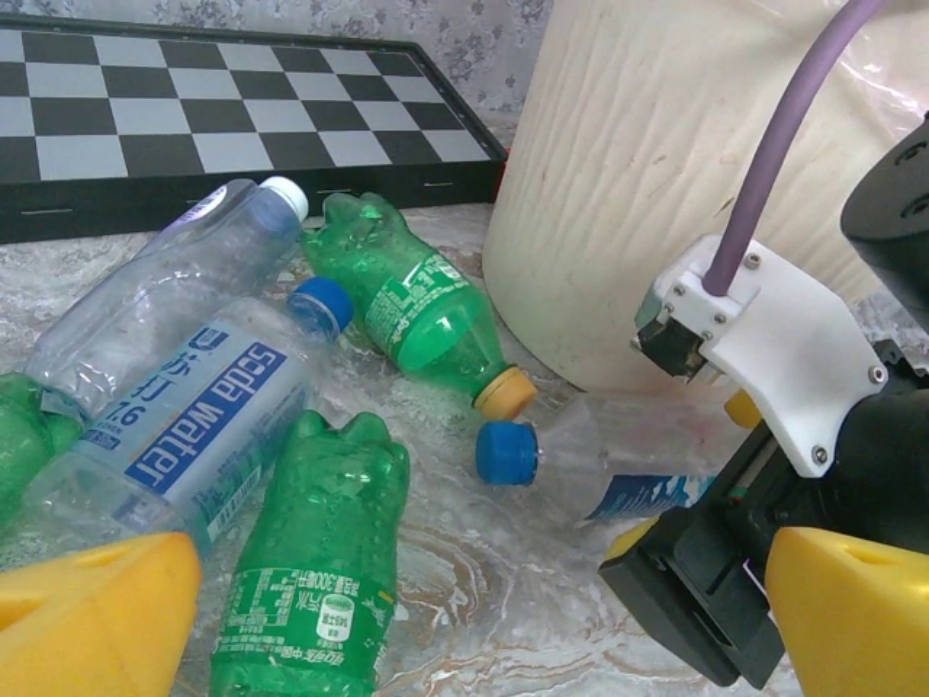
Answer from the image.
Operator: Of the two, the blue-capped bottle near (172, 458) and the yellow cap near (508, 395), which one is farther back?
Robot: The yellow cap, I'd say.
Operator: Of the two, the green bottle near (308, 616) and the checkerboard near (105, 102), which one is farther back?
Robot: The checkerboard, I'd say.
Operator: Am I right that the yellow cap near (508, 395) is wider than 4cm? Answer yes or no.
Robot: No.
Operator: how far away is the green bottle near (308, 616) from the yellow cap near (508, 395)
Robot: It's about 14.2cm.
